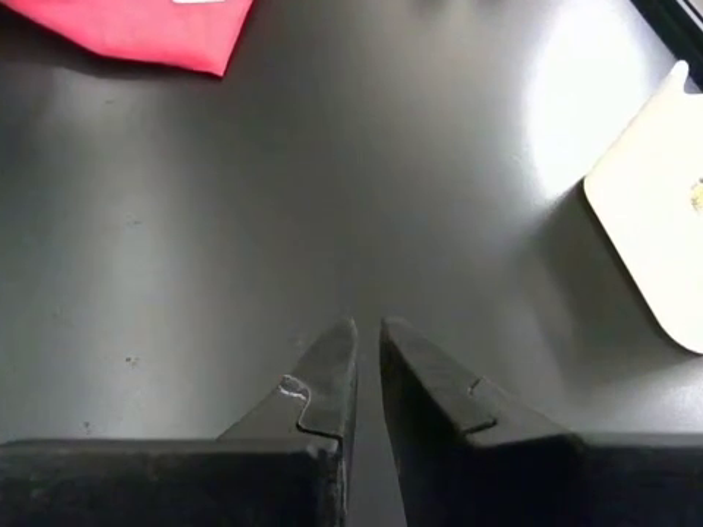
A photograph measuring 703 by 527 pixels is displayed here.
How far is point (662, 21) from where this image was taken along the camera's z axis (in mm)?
411

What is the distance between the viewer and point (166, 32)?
26.3 cm

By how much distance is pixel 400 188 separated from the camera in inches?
10.53

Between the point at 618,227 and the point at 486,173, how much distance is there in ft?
0.261

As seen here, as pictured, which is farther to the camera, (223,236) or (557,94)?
(557,94)

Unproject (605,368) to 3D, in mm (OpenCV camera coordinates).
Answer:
(128, 53, 246)

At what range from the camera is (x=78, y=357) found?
0.188 metres

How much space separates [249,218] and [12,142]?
122 mm

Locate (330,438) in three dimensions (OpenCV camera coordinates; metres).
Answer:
(-0.003, 0.021, 0.058)

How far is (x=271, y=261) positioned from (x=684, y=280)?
207 millimetres

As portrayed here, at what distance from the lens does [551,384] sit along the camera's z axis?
0.767ft

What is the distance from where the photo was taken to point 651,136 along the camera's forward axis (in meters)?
0.247

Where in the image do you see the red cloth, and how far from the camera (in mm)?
[128,30], 255 mm

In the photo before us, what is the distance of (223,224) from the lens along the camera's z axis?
0.231 meters

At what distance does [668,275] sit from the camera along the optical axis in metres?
0.253

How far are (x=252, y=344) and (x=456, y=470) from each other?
0.155 metres

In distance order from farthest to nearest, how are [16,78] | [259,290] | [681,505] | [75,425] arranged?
[16,78] > [259,290] > [75,425] > [681,505]

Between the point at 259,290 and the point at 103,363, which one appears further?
the point at 259,290
